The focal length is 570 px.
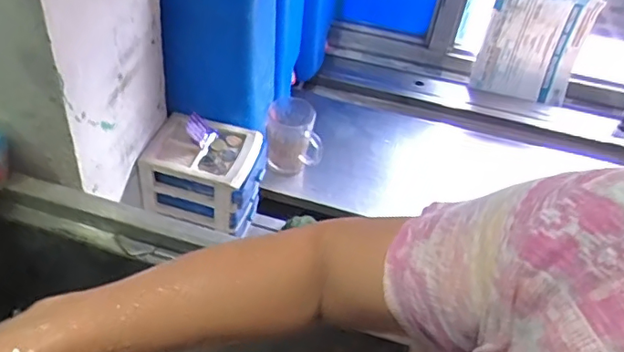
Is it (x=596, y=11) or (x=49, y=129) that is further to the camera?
(x=596, y=11)

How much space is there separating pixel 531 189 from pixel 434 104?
110.7 cm

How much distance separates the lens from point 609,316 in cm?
24.8

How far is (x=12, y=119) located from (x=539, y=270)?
1.968 ft

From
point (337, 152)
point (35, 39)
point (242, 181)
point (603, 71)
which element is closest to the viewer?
point (35, 39)

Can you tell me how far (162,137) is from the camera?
2.915ft

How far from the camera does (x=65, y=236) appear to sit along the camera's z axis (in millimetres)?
661

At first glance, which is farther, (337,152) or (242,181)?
(337,152)

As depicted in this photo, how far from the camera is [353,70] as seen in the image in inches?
55.63

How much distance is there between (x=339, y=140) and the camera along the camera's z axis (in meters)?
1.171

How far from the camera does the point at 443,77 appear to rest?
145.4 centimetres

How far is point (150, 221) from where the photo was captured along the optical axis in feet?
2.119

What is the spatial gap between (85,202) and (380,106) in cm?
82.0

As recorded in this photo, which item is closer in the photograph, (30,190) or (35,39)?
(35,39)

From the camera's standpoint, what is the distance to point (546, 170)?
1330 millimetres

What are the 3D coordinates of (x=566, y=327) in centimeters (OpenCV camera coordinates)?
(10.9, 6.5, 25.8)

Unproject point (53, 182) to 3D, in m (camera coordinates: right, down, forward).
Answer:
(-0.320, 0.009, 0.683)

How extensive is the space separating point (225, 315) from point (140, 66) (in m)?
0.504

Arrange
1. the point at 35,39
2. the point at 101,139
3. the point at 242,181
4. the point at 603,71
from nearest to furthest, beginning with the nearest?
the point at 35,39, the point at 101,139, the point at 242,181, the point at 603,71

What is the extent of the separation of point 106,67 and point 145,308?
1.383 feet

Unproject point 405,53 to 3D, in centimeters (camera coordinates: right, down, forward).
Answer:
(23.5, -31.1, 144.8)

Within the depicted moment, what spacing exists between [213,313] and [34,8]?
363 mm

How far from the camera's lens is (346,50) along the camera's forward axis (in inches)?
57.19
